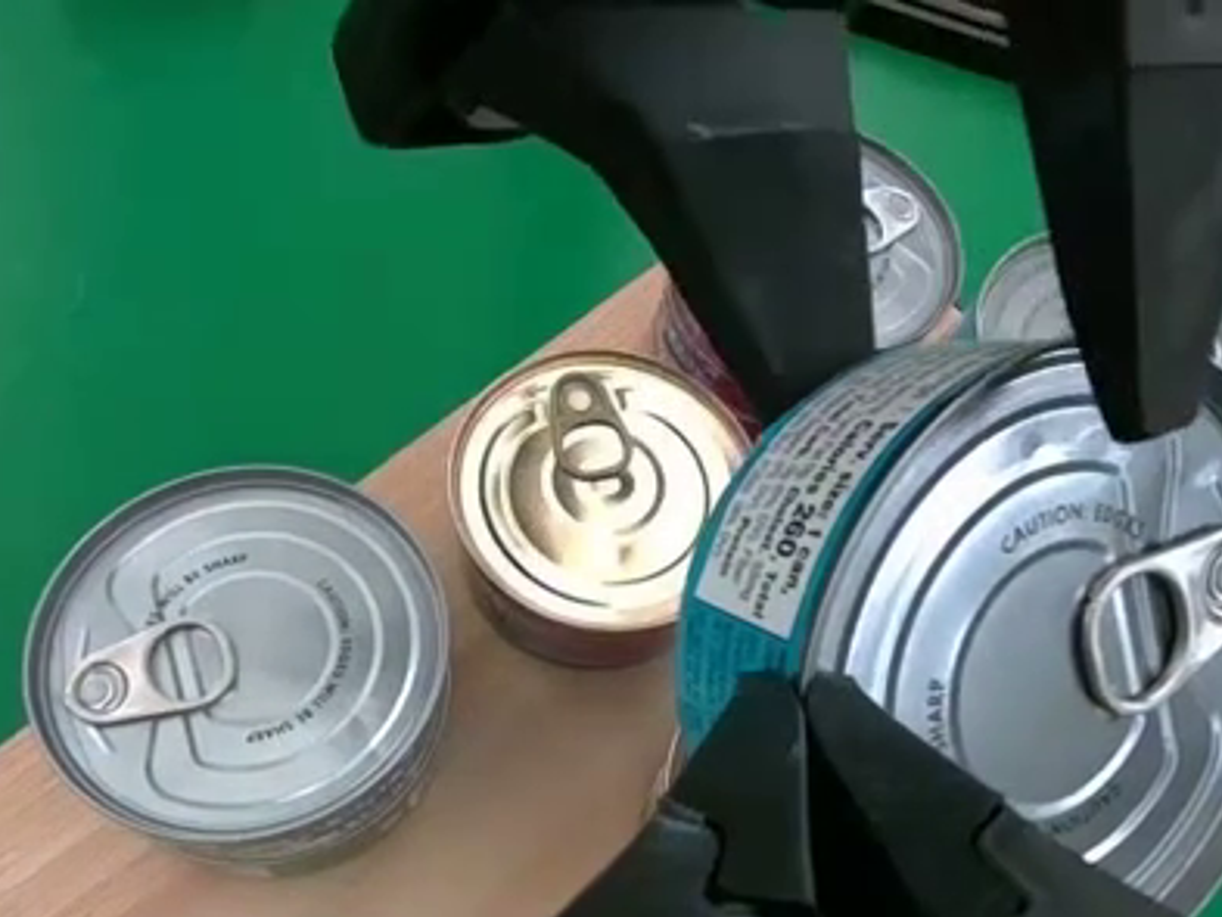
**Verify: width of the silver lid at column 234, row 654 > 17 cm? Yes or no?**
no

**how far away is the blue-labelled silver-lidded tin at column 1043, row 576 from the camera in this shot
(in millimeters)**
126 mm

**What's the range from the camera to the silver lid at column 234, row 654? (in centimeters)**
22.0 cm

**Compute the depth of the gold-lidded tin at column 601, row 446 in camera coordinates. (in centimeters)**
27.9 cm

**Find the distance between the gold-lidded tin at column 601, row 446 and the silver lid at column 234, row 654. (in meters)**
0.108 m

